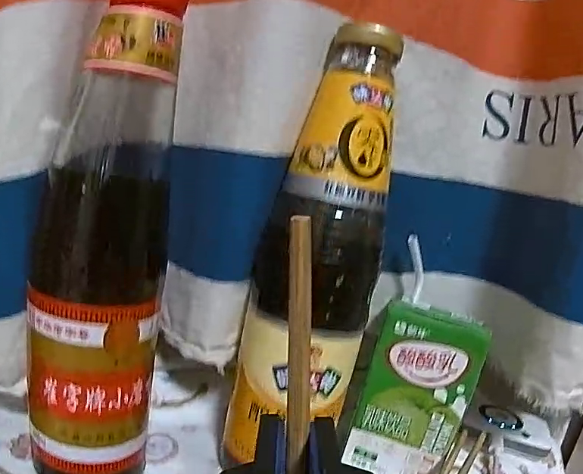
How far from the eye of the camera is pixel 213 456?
0.246 m

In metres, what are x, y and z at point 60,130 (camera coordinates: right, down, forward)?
(-0.095, -0.047, 0.175)

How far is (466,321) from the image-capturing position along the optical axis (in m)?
0.259

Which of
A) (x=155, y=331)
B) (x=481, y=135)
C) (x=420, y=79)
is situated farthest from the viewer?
(x=481, y=135)

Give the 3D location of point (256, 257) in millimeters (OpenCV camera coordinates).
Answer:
(-17, 10, 225)

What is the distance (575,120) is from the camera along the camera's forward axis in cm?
22.9

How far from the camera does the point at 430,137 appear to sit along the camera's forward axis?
0.270 m

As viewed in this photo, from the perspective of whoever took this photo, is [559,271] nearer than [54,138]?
No

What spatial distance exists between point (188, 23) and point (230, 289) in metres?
0.143

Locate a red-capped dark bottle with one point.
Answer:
[100,287]

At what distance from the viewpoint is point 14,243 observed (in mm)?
180

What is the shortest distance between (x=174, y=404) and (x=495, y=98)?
0.297 meters

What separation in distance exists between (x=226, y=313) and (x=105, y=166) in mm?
98

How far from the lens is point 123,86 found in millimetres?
174

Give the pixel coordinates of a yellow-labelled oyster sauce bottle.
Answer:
(322, 257)

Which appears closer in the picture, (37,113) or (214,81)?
(37,113)

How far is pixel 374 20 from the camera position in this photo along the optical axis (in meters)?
0.225

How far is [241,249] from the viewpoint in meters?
0.226
